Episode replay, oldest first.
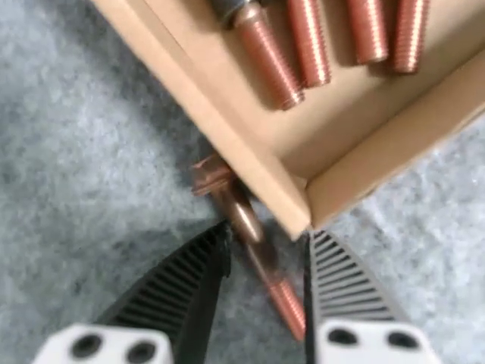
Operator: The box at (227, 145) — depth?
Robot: 3.3 inches
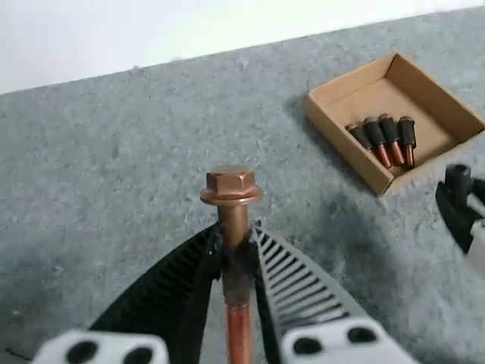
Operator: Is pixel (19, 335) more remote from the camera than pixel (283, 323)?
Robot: yes
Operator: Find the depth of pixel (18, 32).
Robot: 17.2 inches
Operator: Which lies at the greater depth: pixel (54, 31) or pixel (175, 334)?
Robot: pixel (54, 31)
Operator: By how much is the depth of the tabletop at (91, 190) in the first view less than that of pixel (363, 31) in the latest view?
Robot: 17.2 inches
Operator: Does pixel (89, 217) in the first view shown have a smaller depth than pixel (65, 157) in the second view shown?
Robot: yes
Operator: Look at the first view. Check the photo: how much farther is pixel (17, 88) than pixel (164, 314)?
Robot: 1.0 inches
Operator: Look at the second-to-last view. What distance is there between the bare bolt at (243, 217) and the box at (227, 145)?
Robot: 1.4 inches
